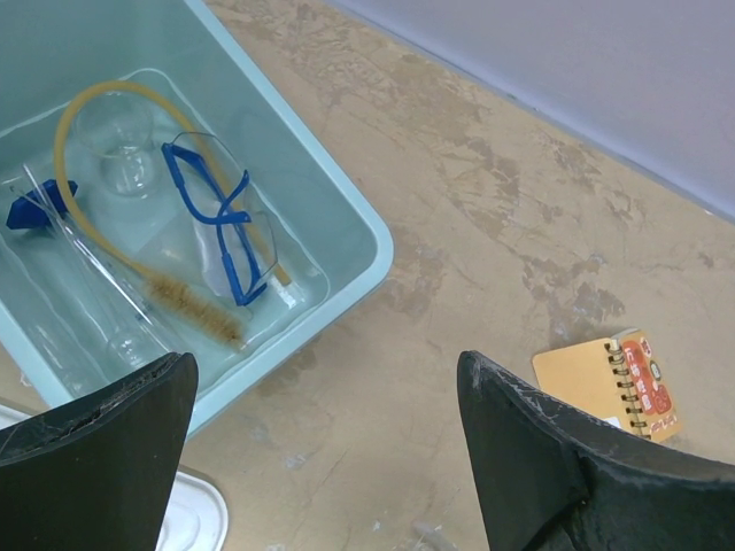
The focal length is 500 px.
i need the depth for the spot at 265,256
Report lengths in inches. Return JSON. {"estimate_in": 17.1}
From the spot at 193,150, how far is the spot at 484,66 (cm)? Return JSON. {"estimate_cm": 35.1}
